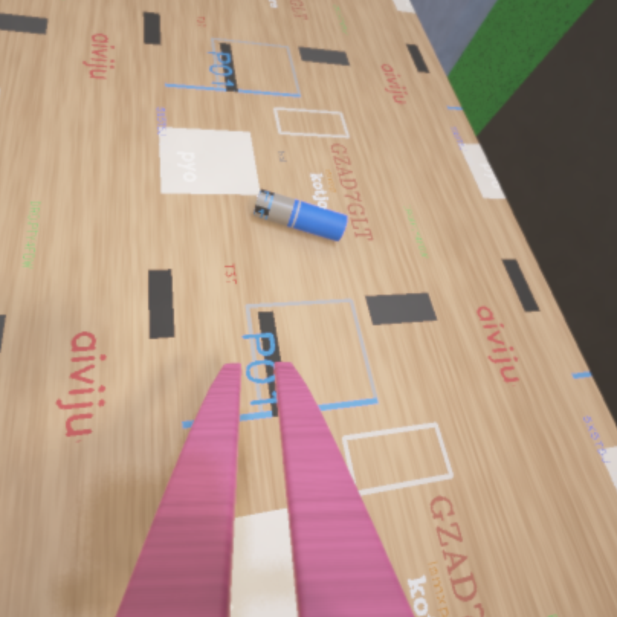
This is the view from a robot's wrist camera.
> How far laterally do the gripper fingers have to travel to be aligned with the battery at (300,216) (mm)? Count right as positive.
34
> What is the distance that the fingertips are from point (67,281) (mm)?
157
> in the cam frame, jaws up or down toward the battery at (300,216)
up
> Along the tool's pointing axis, how far past the tip is the battery at (300,216) (mm)?
145
